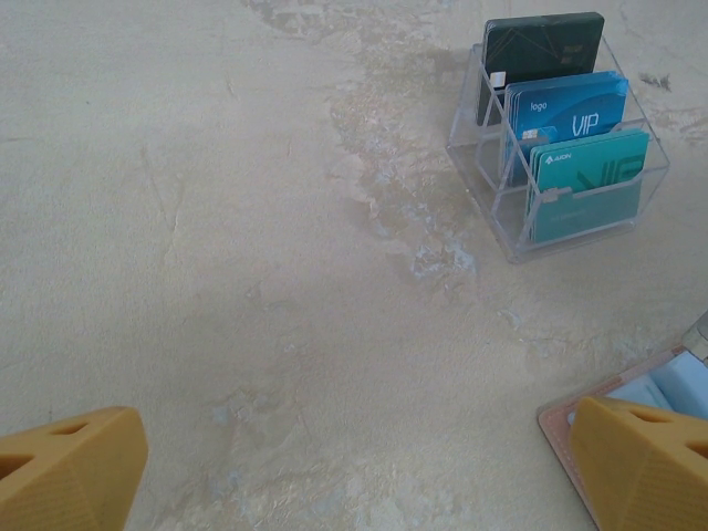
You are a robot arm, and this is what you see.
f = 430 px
To line the gripper up with the black card at [542, 50], it should move 11.4 cm to the right and 7.4 cm up.
Depth-wise, along the approach, the blue VIP card at [570, 105] lies in front of the fingers by 20.5 cm.
To grasp the blue VIP card at [570, 105], the jaws have to slide right.
For the fingers to line up with the teal-green card at [586, 166], the hand should shift 13.9 cm to the right.
The gripper's remaining advance to be level with the black card at [542, 50] is 22.1 cm.
Along the tool axis, the teal-green card at [586, 166] sits beyond the tool tip by 18.7 cm.
